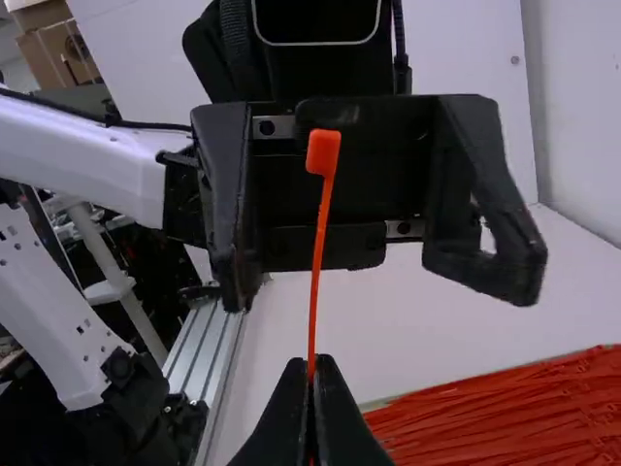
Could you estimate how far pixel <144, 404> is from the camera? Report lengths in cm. About 38 centimetres.
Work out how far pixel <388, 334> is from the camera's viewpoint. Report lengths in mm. About 591 millimetres.
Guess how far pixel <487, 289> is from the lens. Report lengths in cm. About 10 centimetres.
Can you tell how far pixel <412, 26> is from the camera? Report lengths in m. About 0.68 metres.
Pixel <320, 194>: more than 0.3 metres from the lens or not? No.
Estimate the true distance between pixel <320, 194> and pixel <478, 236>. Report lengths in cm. About 6 centimetres.
